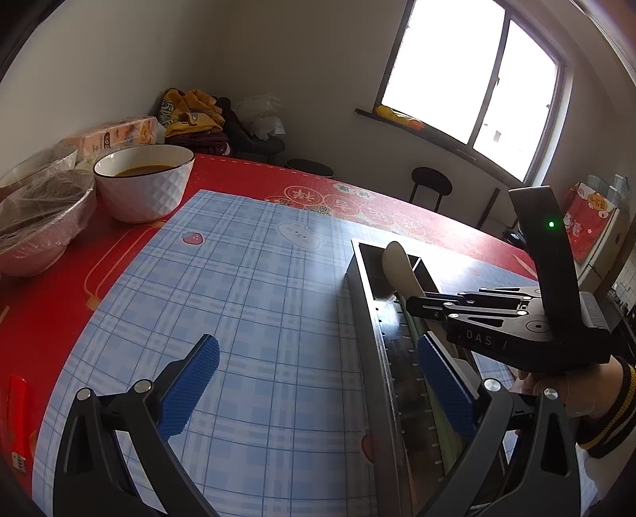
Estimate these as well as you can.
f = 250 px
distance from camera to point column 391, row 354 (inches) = 8
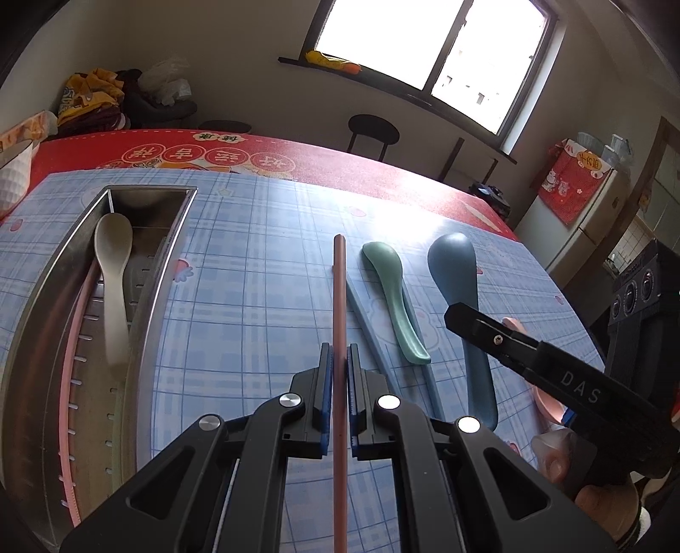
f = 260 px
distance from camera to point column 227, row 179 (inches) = 11
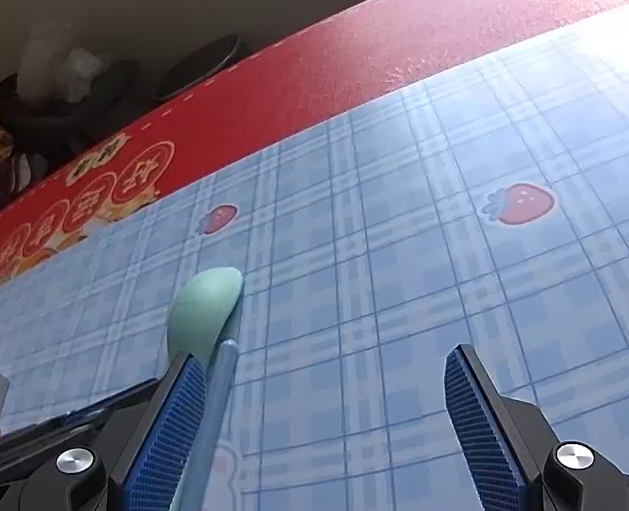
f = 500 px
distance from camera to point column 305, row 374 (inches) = 8
